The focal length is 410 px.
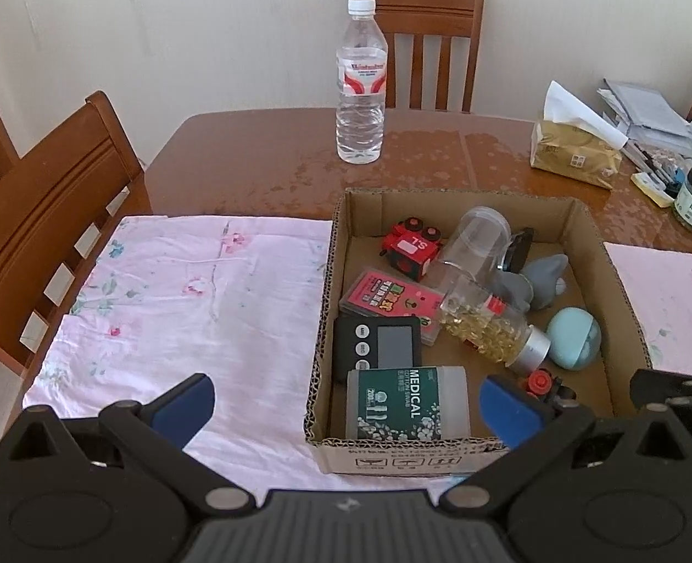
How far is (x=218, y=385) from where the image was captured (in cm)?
32.4

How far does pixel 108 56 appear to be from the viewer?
1.115 metres

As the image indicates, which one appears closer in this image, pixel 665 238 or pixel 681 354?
pixel 681 354

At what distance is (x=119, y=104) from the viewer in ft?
4.157

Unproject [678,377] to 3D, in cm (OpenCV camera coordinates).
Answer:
(12.6, 3.6, 11.4)

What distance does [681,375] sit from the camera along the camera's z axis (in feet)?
0.373

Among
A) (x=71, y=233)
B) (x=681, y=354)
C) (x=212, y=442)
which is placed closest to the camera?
(x=212, y=442)

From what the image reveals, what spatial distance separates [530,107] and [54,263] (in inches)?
54.21

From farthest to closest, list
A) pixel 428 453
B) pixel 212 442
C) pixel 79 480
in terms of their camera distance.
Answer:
pixel 212 442 → pixel 428 453 → pixel 79 480

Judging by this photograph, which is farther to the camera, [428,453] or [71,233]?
[71,233]

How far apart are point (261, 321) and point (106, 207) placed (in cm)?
36.6

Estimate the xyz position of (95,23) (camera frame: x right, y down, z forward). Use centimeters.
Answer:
(-87.3, -89.5, 101.1)

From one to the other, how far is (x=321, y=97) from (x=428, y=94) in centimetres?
34.9

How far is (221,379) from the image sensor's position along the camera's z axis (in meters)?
0.328

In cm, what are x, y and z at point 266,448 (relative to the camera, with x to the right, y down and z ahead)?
(-6.1, 12.8, 29.2)

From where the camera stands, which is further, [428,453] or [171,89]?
[171,89]

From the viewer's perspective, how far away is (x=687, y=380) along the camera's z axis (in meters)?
0.108

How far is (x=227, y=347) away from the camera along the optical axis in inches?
13.77

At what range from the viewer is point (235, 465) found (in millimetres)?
282

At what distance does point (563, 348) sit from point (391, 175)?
1.029ft

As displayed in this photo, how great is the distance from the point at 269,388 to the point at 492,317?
184 mm

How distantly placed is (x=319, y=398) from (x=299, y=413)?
0.229 ft

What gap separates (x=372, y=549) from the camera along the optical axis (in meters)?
0.048
